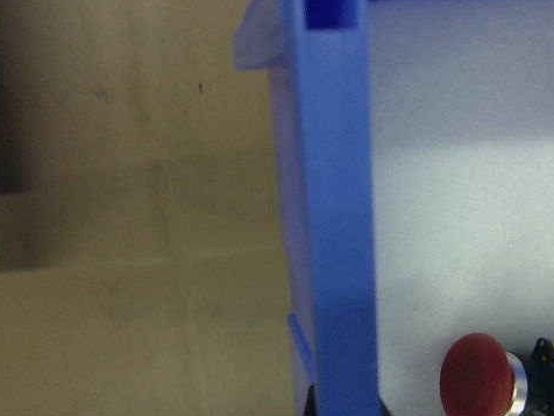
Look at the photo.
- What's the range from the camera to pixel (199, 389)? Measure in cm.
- 39.7 centimetres.
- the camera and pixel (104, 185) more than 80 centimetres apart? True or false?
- False.
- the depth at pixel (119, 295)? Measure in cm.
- 38.0 centimetres.
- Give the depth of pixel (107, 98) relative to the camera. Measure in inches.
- 13.8 inches.
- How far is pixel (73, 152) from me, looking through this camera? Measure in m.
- 0.358 metres.
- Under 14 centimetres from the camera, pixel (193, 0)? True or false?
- False.
